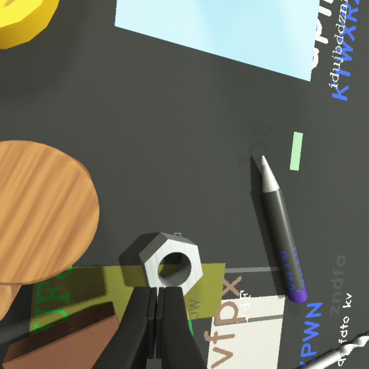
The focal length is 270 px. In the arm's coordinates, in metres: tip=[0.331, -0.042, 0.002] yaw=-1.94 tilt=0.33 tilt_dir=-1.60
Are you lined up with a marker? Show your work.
Marker: pixel (282, 235)
Where the gripper would land: (141, 272)
Gap right in the image ≈ 0.096 m
Gap up in the image ≈ 0.019 m
Image right, in the arm's axes = (cos(yaw), sin(yaw)) = (cos(-1.94), sin(-1.94)) = (-0.361, -0.933)
Image up, in the arm's axes = (-sin(yaw), cos(yaw)) = (0.933, -0.361)
Move = gap right · image right + gap up · image up = 0.096 · (-0.361, -0.933) + 0.019 · (0.933, -0.361) = (-0.017, -0.096) m
Goal = tip + move = (0.331, -0.042) + (-0.017, -0.096) = (0.314, -0.138) m
Distance to move = √((-0.017)² + (-0.096)²) = 0.097 m
Lined up (within 0.02 m)? 0.097 ≥ 0.02, so no
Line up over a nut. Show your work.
Nut: pixel (182, 272)
Where the gripper would land: (141, 272)
Gap right in the image ≈ 0.025 m
Gap up in the image ≈ 0.000 m
Image right, in the arm's axes = (cos(yaw), sin(yaw)) = (cos(-1.94), sin(-1.94)) = (-0.361, -0.933)
Image up, in the arm's axes = (-sin(yaw), cos(yaw)) = (0.933, -0.361)
Move = gap right · image right + gap up · image up = 0.025 · (-0.361, -0.933) + 0.000 · (0.933, -0.361) = (-0.009, -0.023) m
Goal = tip + move = (0.331, -0.042) + (-0.009, -0.023) = (0.322, -0.065) m
Distance to move = √((-0.009)² + (-0.023)²) = 0.025 m
Lined up before moving (within 0.02 m)? 0.025 ≥ 0.02, so no
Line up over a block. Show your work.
Block: pixel (66, 342)
Where the gripper would land: (141, 272)
Gap right in the image ≈ -0.041 m
Gap up in the image ≈ -0.024 m
Image right, in the arm's axes = (cos(yaw), sin(yaw)) = (cos(-1.94), sin(-1.94)) = (-0.361, -0.933)
Image up, in the arm's axes = (-sin(yaw), cos(yaw)) = (0.933, -0.361)
Move = gap right · image right + gap up · image up = -0.041 · (-0.361, -0.933) + (-0.024) · (0.933, -0.361) = (-0.008, 0.047) m
Goal = tip + move = (0.331, -0.042) + (-0.008, 0.047) = (0.323, 0.005) m
Distance to move = √((-0.008)² + 0.047²) = 0.048 m
Lined up before moving (within 0.02 m)? 0.048 ≥ 0.02, so no
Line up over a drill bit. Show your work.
Drill bit: pixel (336, 353)
Where the gripper would land: (141, 272)
Gap right in the image ≈ 0.162 m
Gap up in the image ≈ -0.089 m
Image right, in the arm's axes = (cos(yaw), sin(yaw)) = (cos(-1.94), sin(-1.94)) = (-0.361, -0.933)
Image up, in the arm's axes = (-sin(yaw), cos(yaw)) = (0.933, -0.361)
Move = gap right · image right + gap up · image up = 0.162 · (-0.361, -0.933) + (-0.089) · (0.933, -0.361) = (-0.142, -0.119) m
Goal = tip + move = (0.331, -0.042) + (-0.142, -0.119) = (0.189, -0.161) m
Distance to move = √((-0.142)² + (-0.119)²) = 0.185 m
Lined up before moving (within 0.02 m)? 0.185 ≥ 0.02, so no
